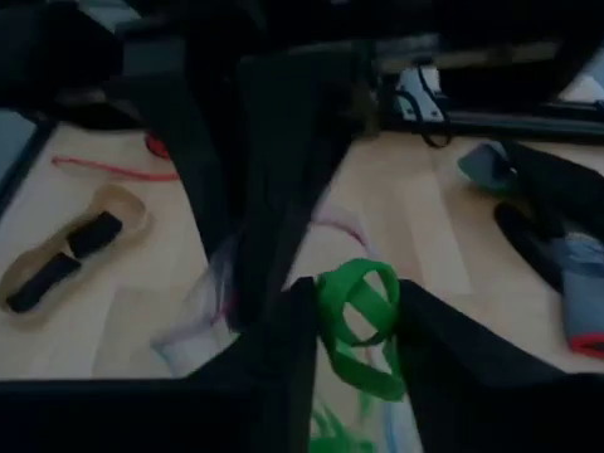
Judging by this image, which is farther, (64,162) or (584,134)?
(584,134)

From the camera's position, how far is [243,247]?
118mm

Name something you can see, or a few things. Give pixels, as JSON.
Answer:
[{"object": "green rubber band", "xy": [360, 320]}]

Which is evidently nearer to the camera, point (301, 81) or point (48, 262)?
point (301, 81)

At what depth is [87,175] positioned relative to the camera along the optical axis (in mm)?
412

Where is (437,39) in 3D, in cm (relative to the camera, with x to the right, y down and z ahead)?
(3.6, -4.9, 10.6)

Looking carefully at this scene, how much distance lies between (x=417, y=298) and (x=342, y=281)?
0.061 ft

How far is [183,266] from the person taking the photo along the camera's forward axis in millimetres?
351

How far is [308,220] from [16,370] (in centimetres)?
27.3

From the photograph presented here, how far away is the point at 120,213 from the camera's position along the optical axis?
374 millimetres

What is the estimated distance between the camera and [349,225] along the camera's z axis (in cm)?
39.5

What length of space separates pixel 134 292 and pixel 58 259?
0.064 m

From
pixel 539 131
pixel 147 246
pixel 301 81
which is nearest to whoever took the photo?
pixel 301 81

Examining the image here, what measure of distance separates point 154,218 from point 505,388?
370 millimetres

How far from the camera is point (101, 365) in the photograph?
0.955 feet

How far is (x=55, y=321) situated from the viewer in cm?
31.1

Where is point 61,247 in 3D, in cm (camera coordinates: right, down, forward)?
(-19.7, 1.7, 33.8)

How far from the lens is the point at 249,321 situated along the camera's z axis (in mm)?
120
